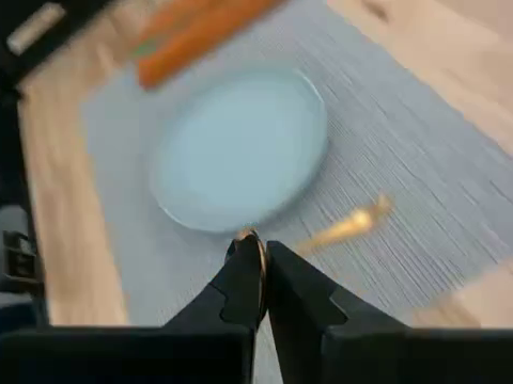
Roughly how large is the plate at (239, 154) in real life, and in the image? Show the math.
Actual size ≈ 19.4 cm
Opposite edges: (157, 200), (323, 102)
Apparent size = √((323 - 157)² + (200 - 102)²) = 193 px
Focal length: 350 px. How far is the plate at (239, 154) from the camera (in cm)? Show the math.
Depth = focal length · actual size / apparent size = 350 · 19.4 / 193 = 35.2 cm
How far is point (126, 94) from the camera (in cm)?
51.0
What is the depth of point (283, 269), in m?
0.083
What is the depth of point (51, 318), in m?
0.405
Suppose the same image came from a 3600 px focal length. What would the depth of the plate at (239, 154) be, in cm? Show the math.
Depth = focal length · actual size / apparent size = 3600 · 19.4 / 193 = 361.9 cm
